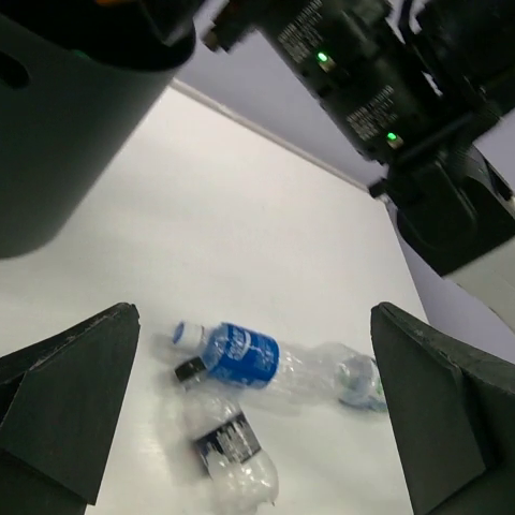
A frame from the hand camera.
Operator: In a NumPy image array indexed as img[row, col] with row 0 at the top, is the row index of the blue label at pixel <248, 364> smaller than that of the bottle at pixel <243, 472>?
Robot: yes
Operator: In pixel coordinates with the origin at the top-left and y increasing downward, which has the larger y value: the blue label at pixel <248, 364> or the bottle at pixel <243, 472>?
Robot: the bottle
